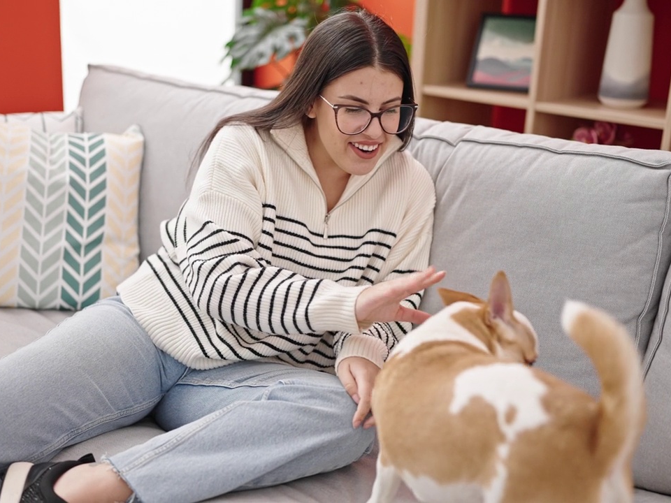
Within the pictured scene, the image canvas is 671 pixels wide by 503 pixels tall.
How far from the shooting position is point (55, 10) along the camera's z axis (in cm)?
239

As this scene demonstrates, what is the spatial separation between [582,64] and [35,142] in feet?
5.37

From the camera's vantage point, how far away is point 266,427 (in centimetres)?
122

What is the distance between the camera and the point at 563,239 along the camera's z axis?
1.41 metres

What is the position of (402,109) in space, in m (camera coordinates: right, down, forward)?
(0.12, -0.25, 1.40)

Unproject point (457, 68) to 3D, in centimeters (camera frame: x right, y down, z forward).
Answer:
(41, -62, 271)

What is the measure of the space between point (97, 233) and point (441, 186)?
835 mm

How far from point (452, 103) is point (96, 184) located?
1.33m

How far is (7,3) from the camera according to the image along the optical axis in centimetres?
225

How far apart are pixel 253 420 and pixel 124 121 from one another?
113 centimetres

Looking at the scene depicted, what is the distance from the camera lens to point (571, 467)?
711 mm

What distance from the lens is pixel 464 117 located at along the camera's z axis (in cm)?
277

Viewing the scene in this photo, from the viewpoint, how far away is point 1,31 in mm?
2261

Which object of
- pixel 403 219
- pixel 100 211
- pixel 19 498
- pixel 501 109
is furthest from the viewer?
pixel 501 109

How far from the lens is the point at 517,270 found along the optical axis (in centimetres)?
144

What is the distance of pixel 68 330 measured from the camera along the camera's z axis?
1401 mm

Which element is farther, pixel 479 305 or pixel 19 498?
pixel 19 498

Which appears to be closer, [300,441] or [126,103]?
[300,441]

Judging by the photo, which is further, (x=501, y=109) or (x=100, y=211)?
(x=501, y=109)

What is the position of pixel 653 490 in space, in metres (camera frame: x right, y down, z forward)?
(0.52, 0.39, 1.31)

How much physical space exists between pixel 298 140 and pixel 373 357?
42 cm

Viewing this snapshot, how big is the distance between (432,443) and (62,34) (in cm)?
263

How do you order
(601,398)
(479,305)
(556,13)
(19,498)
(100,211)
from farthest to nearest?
(556,13), (100,211), (19,498), (479,305), (601,398)
